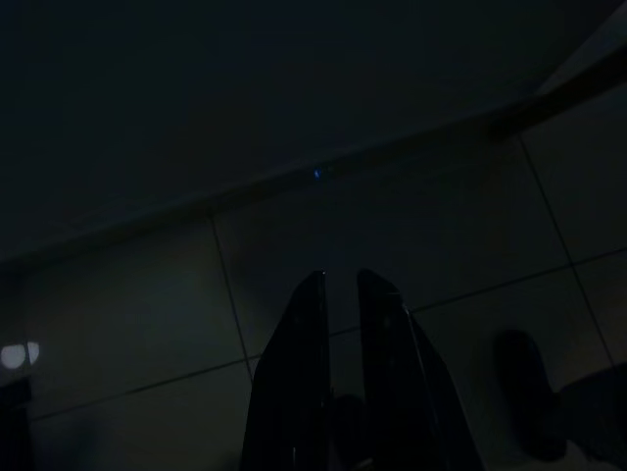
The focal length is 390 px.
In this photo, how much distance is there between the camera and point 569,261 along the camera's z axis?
2.092ft

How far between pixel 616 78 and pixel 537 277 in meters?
0.30

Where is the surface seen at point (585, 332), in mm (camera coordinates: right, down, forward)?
(436, 153, 621)

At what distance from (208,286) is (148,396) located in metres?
0.21

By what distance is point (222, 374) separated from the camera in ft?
2.17

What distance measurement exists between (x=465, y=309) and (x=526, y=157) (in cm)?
27.6

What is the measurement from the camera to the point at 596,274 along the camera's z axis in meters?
0.63

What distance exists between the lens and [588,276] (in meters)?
0.63

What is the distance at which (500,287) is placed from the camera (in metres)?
0.64

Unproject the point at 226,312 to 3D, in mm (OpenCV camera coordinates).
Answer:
(-148, 129, 670)

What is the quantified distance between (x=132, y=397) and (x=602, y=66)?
0.85 metres

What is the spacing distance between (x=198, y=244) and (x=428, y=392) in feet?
2.17

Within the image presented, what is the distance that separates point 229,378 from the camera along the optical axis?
659 millimetres

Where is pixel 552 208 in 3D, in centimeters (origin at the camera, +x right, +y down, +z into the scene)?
(39.7, -4.7, 64.6)

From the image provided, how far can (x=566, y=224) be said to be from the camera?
0.64 m

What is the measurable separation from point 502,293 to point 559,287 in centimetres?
9.5

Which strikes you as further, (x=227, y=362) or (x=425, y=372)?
(x=227, y=362)

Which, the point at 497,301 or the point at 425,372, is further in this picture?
the point at 497,301

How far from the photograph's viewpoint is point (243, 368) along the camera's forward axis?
0.66 meters

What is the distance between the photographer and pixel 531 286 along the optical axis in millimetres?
633
